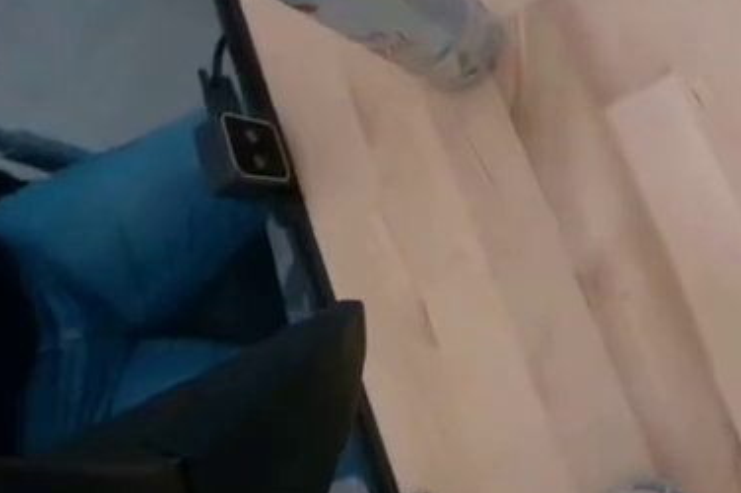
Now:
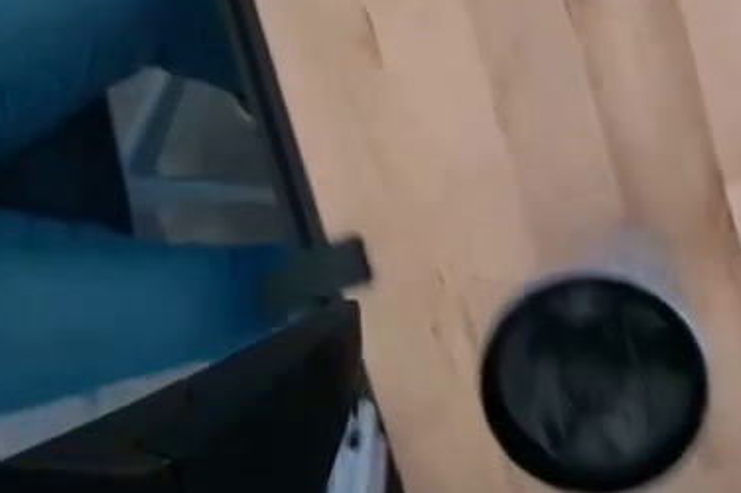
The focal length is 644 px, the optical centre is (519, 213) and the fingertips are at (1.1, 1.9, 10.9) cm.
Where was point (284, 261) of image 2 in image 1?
out of view
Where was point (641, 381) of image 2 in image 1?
out of view
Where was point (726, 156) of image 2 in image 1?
[740, 419]
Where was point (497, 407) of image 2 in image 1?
out of view
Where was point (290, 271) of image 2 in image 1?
out of view
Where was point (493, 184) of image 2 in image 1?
[538, 448]
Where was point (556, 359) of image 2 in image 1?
out of view
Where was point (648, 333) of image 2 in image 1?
out of view
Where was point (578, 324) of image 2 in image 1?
out of view
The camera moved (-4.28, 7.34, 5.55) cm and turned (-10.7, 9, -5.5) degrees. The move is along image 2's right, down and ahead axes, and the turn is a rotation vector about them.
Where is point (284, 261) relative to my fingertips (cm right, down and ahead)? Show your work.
Same point in image 1: out of view, so can't triangulate
Depth ≈ 32.6 cm
Right of the camera = (x - centre x) * depth / focal length = (284 - 519) * 32.6 / 644 = -11.9 cm
Down from the camera = (y - centre y) * depth / focal length = (261 - 213) * 32.6 / 644 = 2.4 cm
From the fingertips = (right, down, depth) - fingertips = (-11.9, 2.4, 32.6) - (1.1, 1.9, 10.9) = (-13.0, 0.5, 21.7) cm
If I closed now, would that point be between the fingertips? no
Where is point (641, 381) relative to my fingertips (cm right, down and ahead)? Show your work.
Same point in image 1: out of view, so can't triangulate
Depth ≈ 14.9 cm
Right of the camera = (x - centre x) * depth / focal length = (641 - 519) * 14.9 / 644 = 2.8 cm
Down from the camera = (y - centre y) * depth / focal length = (381 - 213) * 14.9 / 644 = 3.9 cm
From the fingertips = (right, down, depth) - fingertips = (2.8, 3.9, 14.9) - (1.1, 1.9, 10.9) = (1.7, 2.0, 4.0) cm
If I closed now, would that point be between the fingertips? no
